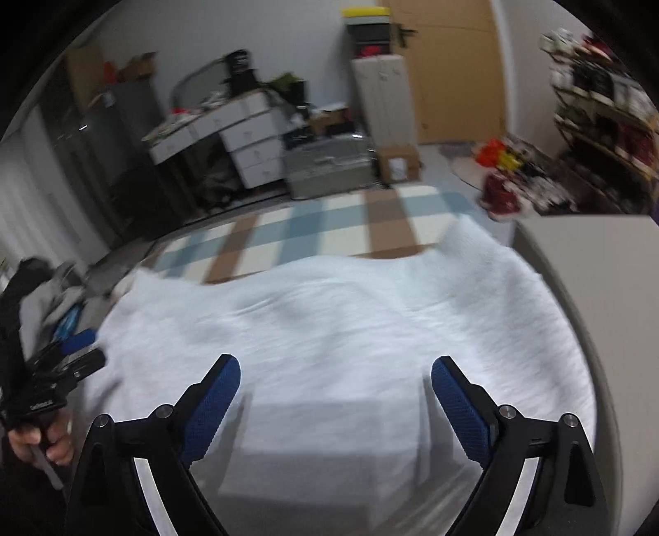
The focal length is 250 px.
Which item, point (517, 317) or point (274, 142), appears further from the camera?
point (274, 142)

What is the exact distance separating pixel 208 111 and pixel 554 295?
1.694 metres

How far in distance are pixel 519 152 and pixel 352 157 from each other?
3.225 ft

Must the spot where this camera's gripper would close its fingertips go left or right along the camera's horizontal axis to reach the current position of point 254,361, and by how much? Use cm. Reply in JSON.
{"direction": "left", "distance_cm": 5.3}

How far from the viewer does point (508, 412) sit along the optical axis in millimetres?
62

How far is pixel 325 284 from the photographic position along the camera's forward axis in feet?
0.559

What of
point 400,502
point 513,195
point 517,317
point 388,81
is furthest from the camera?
point 388,81

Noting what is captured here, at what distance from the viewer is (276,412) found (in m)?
0.121

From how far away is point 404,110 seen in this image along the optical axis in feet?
3.520

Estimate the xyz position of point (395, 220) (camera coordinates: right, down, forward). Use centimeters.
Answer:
(7.9, -9.0, 33.0)

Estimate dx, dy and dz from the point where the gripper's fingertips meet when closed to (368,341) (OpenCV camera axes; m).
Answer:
(0.016, -0.007, 0.008)

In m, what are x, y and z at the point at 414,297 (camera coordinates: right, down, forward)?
(0.056, 0.007, 0.178)

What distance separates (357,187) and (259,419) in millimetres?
1268

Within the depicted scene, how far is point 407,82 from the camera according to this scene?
951 mm

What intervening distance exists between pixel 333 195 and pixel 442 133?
1.016 m

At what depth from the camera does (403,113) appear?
108.6cm

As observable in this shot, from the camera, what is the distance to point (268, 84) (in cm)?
110.8

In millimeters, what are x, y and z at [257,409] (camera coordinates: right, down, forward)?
(-44, 67, 124)

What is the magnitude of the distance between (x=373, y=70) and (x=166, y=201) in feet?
5.216

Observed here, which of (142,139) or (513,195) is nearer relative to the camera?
(513,195)

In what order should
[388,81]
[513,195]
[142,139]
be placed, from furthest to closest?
[142,139]
[388,81]
[513,195]

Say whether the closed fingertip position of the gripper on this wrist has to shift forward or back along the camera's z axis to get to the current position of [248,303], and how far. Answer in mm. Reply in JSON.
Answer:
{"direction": "forward", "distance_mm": 54}

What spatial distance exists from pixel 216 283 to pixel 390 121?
126.5 centimetres

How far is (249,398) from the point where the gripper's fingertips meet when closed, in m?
0.058

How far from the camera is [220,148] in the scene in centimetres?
148.2

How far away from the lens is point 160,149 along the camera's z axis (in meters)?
1.179
